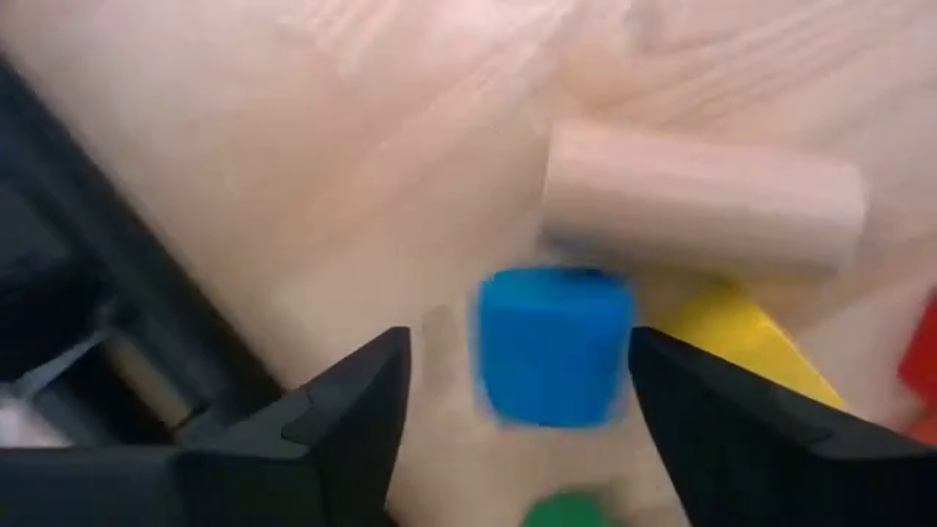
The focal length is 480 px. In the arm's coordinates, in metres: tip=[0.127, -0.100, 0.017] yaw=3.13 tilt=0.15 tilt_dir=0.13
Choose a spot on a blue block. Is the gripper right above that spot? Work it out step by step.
Blue block: pixel (554, 347)
Spot straight below the gripper: (516, 350)
Error right in the picture ≈ 0.008 m
Error up in the picture ≈ 0.003 m
Picture right, in the arm's axes = (cos(yaw), sin(yaw)) = (cos(3.13), sin(3.13)) = (-1.000, 0.012)
Picture up, in the arm's axes = (-sin(yaw), cos(yaw)) = (-0.012, -1.000)
Move = error right × picture right + error up × picture up = 0.008 × (-1.000, 0.012) + 0.003 × (-0.012, -1.000) = (-0.008, -0.003) m
New position = tip + move = (0.127, -0.100) + (-0.008, -0.003) = (0.119, -0.103) m
Length of the move = √((-0.008)² + (-0.003)²) = 0.009 m
Lined up (within 0.02 m)? 0.009 < 0.02, so yes
